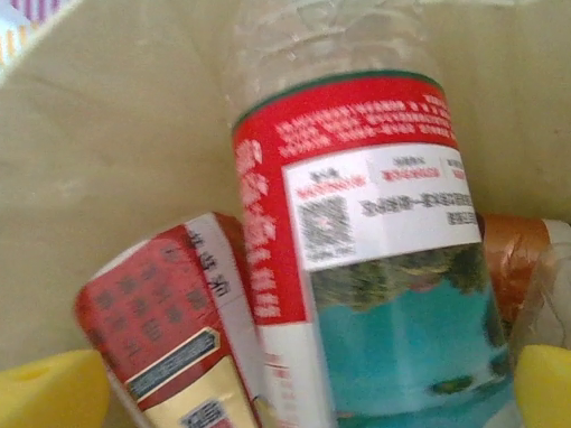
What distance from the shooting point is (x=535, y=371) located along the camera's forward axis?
8.4 cm

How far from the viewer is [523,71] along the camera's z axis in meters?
0.16

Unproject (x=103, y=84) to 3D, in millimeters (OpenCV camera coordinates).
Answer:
(-60, -43, 146)

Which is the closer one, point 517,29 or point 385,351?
point 385,351

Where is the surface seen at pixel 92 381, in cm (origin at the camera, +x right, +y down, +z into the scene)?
(-3.9, 3.4, 9.0)

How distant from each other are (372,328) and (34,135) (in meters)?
0.12

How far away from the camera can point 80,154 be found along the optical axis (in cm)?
15.2

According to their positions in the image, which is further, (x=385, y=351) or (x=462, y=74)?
(x=462, y=74)

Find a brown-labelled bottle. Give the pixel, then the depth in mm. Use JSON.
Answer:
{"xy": [515, 254], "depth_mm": 221}

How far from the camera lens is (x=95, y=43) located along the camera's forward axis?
138 mm

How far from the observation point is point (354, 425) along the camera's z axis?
0.09 metres

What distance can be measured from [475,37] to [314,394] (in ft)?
0.46

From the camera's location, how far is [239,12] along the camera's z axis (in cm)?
14.9

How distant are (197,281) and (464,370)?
8.6 cm

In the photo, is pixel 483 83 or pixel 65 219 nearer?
pixel 65 219

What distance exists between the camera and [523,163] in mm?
209

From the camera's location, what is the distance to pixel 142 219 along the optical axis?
0.18 m
